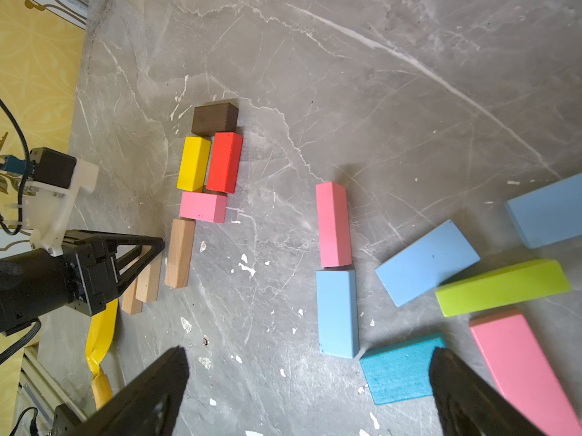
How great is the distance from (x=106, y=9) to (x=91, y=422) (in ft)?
2.241

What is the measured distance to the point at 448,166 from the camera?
0.588 feet

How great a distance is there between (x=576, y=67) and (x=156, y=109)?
0.445m

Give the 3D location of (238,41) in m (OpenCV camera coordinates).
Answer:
(-0.062, -0.195, 0.307)

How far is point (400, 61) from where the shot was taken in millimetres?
204

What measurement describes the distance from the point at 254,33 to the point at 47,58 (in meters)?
0.519

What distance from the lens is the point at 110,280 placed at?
10.88 inches

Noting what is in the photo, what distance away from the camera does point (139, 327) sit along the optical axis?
361 millimetres

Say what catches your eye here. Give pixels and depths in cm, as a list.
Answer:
- red brick (225,163): 27.9 cm
- dark brown brick (215,118): 29.3 cm
- light blue brick (337,312): 19.8 cm
- green brick (500,289): 13.6 cm
- teal brick (399,376): 17.1 cm
- short pink brick (203,207): 29.1 cm

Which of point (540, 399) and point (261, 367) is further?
point (261, 367)

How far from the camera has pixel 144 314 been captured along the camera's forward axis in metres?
0.358

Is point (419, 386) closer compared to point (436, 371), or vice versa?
point (436, 371)

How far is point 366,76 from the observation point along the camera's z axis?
218mm

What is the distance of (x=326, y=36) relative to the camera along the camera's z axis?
243mm

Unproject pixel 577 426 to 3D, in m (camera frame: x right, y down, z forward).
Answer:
(0.147, 0.100, 0.126)

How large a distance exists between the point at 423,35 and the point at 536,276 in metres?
0.176

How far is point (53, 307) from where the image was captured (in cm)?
26.7

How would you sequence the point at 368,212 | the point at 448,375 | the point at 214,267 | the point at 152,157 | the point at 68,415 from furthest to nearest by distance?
the point at 68,415
the point at 152,157
the point at 214,267
the point at 368,212
the point at 448,375
